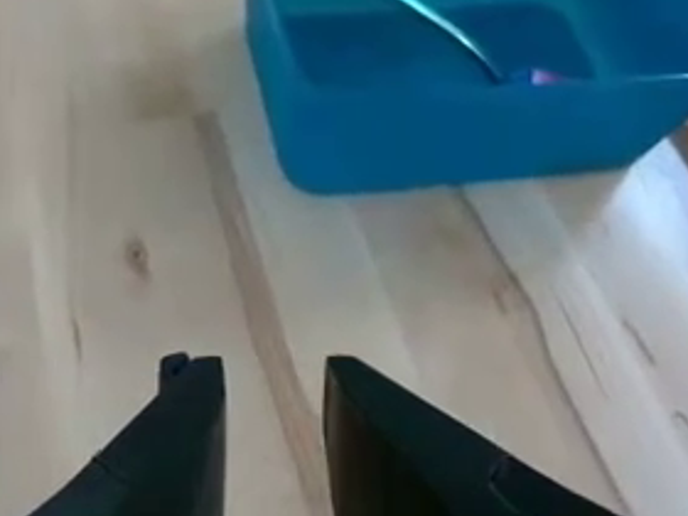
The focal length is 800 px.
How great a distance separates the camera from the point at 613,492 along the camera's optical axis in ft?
0.971

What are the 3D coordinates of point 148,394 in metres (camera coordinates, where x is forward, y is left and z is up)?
(0.276, 0.069, -0.048)

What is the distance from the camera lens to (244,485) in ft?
0.876

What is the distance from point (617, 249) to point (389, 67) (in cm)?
13.0

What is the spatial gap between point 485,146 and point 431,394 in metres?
0.102

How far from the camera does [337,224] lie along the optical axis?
333 millimetres

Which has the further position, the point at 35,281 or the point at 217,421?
the point at 35,281

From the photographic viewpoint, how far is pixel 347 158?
1.043 feet

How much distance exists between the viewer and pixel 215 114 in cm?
35.0

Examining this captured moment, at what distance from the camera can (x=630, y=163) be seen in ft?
1.236

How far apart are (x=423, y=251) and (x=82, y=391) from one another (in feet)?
0.481

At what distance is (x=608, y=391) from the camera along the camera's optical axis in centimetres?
31.8

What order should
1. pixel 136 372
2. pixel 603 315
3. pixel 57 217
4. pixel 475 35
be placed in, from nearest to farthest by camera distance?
1. pixel 136 372
2. pixel 57 217
3. pixel 603 315
4. pixel 475 35

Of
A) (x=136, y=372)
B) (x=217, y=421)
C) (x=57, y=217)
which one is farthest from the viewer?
(x=57, y=217)

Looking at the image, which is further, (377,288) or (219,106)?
(219,106)

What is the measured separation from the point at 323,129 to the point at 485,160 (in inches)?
3.06

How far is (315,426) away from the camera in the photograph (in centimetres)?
28.4

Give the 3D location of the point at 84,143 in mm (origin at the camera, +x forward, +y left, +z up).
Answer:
(327, 110, 49)

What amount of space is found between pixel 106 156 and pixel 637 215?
22.8 cm

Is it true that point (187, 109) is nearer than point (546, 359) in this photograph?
No

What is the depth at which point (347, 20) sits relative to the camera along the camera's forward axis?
399mm

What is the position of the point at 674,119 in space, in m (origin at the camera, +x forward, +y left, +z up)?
(0.344, -0.130, 0.056)

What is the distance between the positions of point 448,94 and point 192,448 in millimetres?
241
